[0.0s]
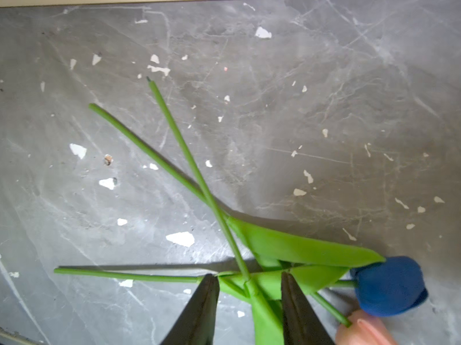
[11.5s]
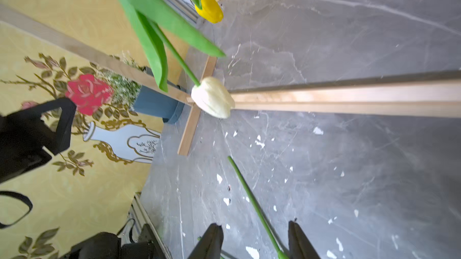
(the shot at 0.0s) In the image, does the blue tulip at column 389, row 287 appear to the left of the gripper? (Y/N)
N
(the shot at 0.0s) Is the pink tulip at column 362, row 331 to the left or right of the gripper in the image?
Right
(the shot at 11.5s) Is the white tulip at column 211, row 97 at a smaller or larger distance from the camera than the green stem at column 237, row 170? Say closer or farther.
Closer
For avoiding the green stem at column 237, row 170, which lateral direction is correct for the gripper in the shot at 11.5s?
Right
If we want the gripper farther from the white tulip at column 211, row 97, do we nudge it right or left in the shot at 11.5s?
Right
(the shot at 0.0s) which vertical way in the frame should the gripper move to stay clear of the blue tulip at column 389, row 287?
Up
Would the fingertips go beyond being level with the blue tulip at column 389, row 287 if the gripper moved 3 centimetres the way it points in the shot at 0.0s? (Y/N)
Y
